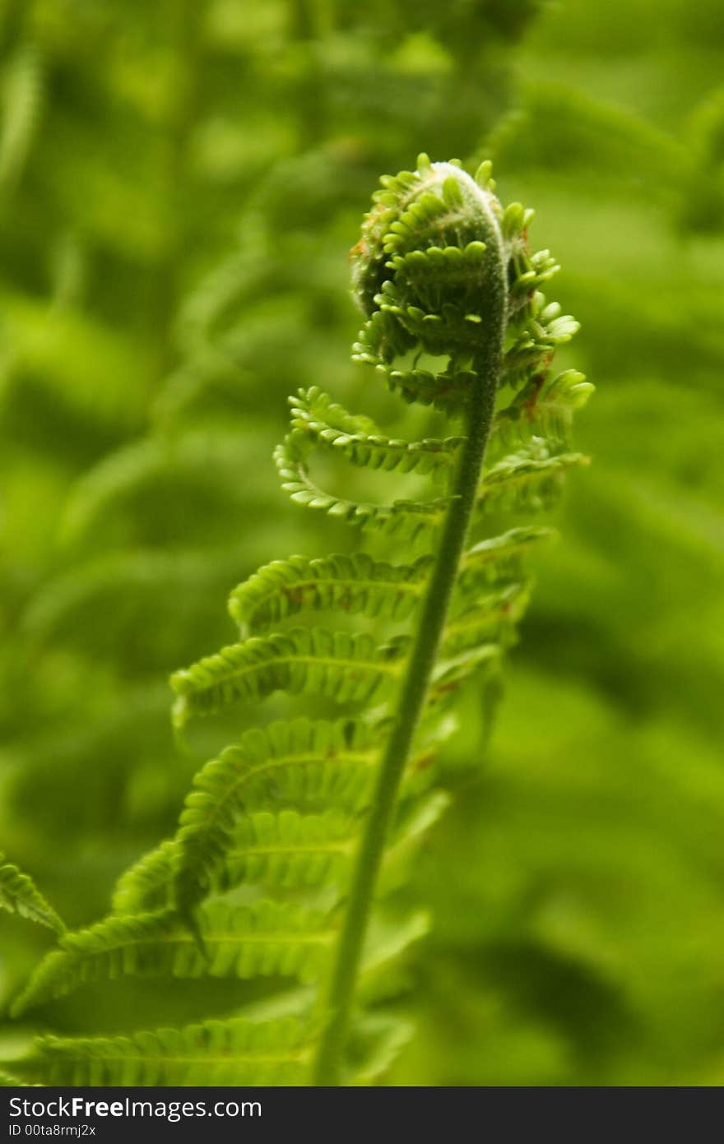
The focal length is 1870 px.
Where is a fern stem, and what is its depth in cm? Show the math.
Location: (410, 695)
Opposite edges: (318, 1083), (501, 266)
Span in the image = √((501 − 318)² + (1083 − 266)²) = 837 px
Physical span ≈ 19.0 cm
Depth = focal length × physical span ÷ span in the image = 1870 × 19.0 ÷ 837 = 42.4 cm
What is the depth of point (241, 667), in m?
0.420
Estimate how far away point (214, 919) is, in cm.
45.2
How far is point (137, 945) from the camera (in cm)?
43.4
